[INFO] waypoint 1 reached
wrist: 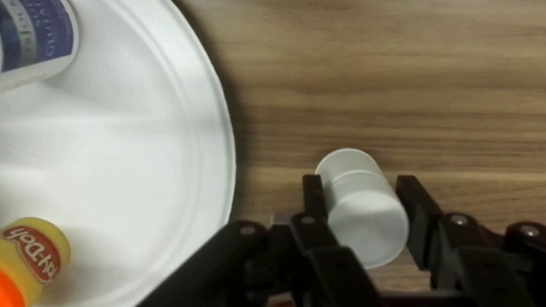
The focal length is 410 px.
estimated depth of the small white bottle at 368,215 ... 14.7 cm
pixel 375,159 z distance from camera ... 20.8 cm
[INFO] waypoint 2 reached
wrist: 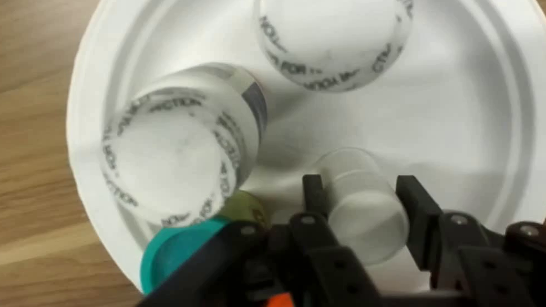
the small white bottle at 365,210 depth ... 14.6 cm
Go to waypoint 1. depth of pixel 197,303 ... 9.1 cm
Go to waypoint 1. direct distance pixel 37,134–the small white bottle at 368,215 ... 17.1 cm
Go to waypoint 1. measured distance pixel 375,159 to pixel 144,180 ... 12.1 cm
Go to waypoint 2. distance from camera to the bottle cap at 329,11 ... 10.0 cm
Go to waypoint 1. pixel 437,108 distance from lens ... 19.8 cm
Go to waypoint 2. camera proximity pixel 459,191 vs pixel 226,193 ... pixel 226,193
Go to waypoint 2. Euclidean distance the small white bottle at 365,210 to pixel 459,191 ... 7.8 cm
